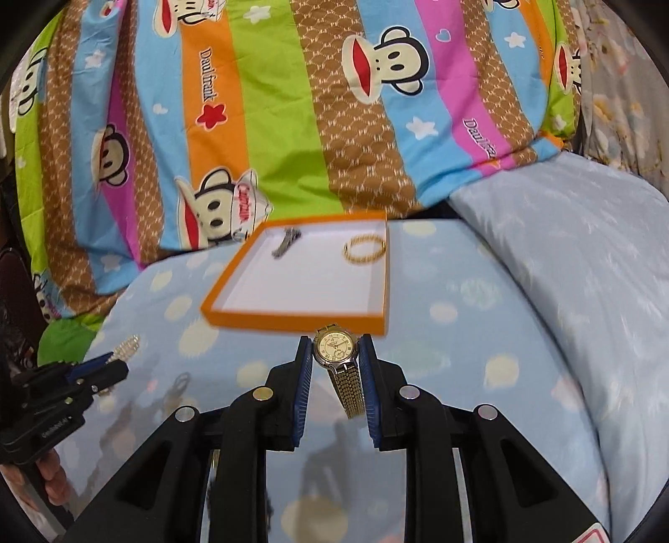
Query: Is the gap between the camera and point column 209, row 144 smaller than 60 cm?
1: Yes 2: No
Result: 1
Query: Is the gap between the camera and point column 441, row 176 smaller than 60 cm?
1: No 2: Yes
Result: 2
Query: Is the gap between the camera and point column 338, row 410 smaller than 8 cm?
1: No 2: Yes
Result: 1
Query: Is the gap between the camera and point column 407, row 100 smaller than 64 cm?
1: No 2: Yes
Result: 2
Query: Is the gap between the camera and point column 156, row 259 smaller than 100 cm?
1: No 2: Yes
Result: 2
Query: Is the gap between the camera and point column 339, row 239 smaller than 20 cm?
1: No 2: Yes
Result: 1
